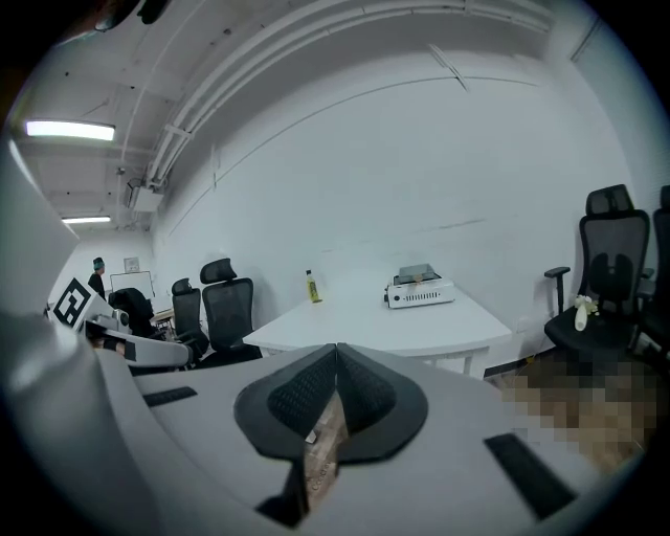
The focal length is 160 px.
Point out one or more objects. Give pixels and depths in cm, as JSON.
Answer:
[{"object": "stove", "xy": [420, 293], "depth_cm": 57.5}]

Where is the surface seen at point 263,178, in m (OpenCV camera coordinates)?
(-0.643, -0.782, 1.214)

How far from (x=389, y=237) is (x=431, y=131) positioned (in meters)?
0.747

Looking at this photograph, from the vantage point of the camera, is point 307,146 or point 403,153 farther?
point 307,146

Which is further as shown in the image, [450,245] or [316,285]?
[316,285]

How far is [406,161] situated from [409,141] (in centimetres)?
14.5

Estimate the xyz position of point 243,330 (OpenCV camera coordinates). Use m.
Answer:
(-0.787, 0.534, 1.175)

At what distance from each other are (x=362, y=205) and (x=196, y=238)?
2306mm

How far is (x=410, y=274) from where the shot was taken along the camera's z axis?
74.7 centimetres

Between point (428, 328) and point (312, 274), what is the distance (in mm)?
861

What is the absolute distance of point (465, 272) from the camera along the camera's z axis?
30.38 inches

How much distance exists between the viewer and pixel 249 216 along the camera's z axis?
4.320 feet

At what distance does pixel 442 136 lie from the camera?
697 mm

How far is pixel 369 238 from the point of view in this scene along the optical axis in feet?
3.151

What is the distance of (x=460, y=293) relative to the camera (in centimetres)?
58.9

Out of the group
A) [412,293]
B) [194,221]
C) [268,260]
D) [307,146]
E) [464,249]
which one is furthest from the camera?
[194,221]

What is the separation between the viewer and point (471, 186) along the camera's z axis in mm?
691

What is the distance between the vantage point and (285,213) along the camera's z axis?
1166 millimetres
